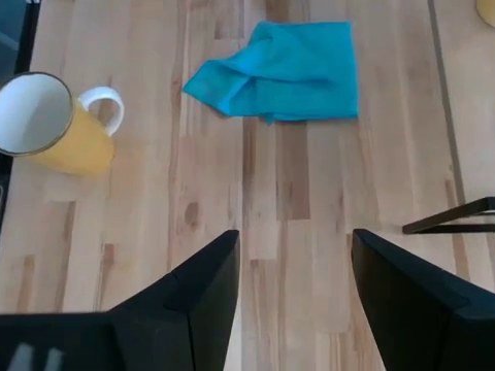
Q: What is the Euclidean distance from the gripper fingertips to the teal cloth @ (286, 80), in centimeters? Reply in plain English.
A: Roughly 38.3 centimetres.
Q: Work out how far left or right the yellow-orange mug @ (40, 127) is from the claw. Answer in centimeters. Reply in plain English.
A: For the yellow-orange mug @ (40, 127): 26.9 centimetres left.
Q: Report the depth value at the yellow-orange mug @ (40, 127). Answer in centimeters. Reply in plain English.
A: The camera is 37.5 centimetres from the yellow-orange mug @ (40, 127).
